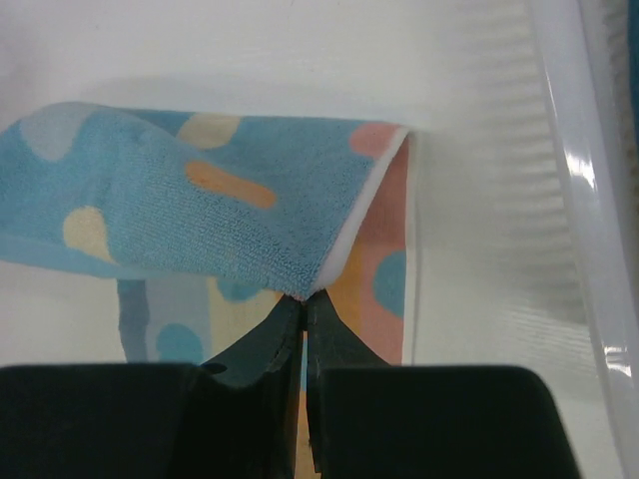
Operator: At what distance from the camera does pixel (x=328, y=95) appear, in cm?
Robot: Roughly 24.5 cm.
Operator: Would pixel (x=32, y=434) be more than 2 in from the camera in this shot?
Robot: no
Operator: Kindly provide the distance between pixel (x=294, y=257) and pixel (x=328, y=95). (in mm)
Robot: I get 144 mm.
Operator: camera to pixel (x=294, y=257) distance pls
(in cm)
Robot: Somewhere near 14.1 cm.
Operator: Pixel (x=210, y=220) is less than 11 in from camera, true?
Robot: yes
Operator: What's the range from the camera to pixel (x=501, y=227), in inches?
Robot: It's 8.7 in away.
